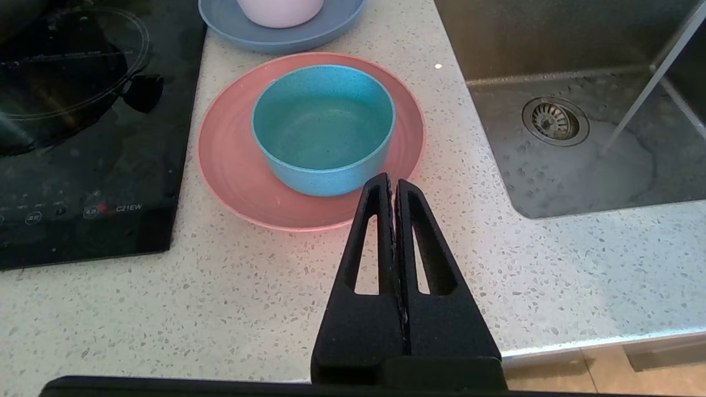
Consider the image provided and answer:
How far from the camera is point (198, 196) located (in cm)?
32.4

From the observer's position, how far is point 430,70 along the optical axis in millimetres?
397

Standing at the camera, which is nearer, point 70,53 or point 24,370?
point 24,370

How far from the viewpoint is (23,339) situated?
26.4 centimetres

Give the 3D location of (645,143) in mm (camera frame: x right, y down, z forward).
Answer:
(508, -105, 620)

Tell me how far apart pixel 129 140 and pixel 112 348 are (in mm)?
198

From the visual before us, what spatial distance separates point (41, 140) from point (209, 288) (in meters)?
0.248

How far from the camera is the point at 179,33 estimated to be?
42.9 cm

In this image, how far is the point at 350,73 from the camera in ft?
1.002

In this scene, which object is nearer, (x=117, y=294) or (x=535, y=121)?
(x=117, y=294)

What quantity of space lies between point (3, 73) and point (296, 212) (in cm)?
39.3

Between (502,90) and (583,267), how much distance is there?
1.644 ft

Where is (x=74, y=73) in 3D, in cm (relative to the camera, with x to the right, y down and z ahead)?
(-31.6, -14.7, 39.7)

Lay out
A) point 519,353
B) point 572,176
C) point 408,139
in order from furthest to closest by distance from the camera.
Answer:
point 572,176 → point 408,139 → point 519,353

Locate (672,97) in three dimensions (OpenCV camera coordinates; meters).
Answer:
(0.601, -0.201, 0.671)

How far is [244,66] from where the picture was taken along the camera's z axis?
0.399 meters

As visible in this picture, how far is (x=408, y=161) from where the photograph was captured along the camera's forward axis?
30.2 cm

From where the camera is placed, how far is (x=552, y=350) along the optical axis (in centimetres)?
25.3

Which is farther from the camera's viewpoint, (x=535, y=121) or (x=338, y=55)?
(x=535, y=121)

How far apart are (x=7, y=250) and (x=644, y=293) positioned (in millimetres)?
511

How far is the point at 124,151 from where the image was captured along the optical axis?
1.131 ft

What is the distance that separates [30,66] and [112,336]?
1.138 ft

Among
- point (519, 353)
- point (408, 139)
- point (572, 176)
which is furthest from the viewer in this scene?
point (572, 176)
